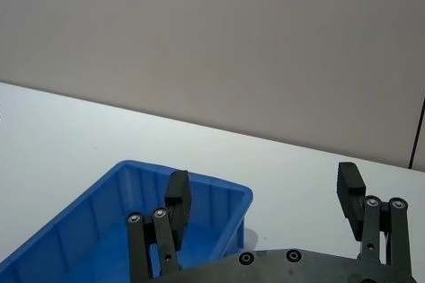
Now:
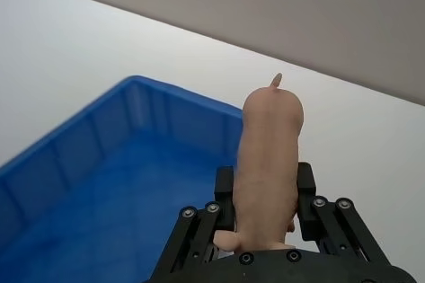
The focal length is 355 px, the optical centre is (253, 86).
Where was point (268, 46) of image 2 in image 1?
[239, 125]
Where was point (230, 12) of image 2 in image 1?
[203, 98]
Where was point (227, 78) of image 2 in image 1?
[206, 157]
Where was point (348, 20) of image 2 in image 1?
[305, 96]
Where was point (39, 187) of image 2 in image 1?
[43, 272]
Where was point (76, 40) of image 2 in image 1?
[61, 136]
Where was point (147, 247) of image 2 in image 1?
out of view
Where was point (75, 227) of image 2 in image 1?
out of view
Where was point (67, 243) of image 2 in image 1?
out of view
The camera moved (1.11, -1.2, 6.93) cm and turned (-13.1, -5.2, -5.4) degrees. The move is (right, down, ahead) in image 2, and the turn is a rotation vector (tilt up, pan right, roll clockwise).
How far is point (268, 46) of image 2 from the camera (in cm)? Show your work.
In image 1: (239, 125)
Lens distortion: small
With the camera's turn undone = (239, 125) rotated by (13.1, 5.2, 5.4) degrees = (272, 44)
Parallax in x = 272 - 268 = 4 px, too small to triangulate
Estimated depth: about 58.4 cm
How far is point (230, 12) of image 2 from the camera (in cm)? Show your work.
In image 1: (203, 98)
Lens distortion: small
With the camera's turn undone = (203, 98) rotated by (13.1, 5.2, 5.4) degrees = (238, 13)
Parallax in x = 238 - 230 = 8 px, too small to triangulate
Estimated depth: about 58.6 cm
